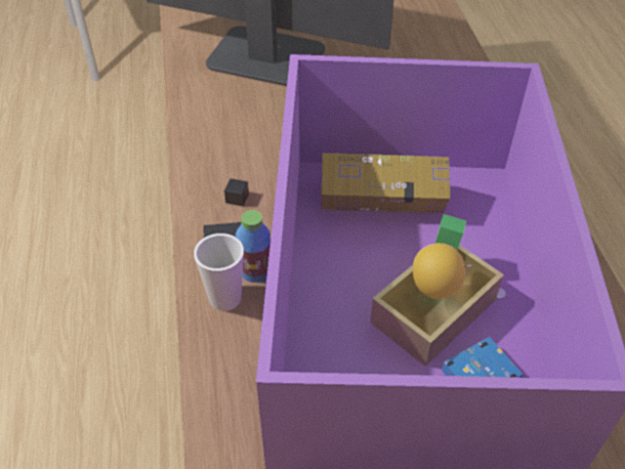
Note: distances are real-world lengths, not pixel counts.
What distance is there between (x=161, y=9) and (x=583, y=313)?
3.959 feet

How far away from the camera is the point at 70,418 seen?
1.677 metres

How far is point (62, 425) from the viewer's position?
1.665 meters

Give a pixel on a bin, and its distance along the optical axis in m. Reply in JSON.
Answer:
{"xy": [434, 310], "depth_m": 1.080}

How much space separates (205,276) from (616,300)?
2.063ft

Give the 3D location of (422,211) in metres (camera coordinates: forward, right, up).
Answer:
(1.218, 0.187, 0.039)

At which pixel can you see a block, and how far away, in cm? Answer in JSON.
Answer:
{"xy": [236, 191], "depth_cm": 121.4}

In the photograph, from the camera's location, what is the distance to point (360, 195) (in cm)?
116.1

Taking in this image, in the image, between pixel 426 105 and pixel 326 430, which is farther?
pixel 426 105

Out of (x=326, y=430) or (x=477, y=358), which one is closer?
(x=326, y=430)

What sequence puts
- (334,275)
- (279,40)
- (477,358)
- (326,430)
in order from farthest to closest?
(279,40) > (334,275) > (477,358) > (326,430)

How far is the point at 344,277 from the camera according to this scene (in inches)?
44.41

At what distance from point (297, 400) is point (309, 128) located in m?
0.597

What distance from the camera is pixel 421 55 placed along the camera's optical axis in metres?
1.552

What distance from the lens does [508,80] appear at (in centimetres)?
116.0

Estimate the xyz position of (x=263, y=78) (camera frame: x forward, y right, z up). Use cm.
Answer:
(147.3, -10.0, 31.6)

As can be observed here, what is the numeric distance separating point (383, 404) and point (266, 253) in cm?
37.4

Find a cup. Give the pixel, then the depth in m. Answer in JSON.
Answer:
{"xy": [224, 279], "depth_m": 1.023}

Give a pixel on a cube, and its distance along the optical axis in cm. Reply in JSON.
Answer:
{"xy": [450, 232], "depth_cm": 106.1}

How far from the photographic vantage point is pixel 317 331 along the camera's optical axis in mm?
1058

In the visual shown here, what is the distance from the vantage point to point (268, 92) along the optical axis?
4.778ft
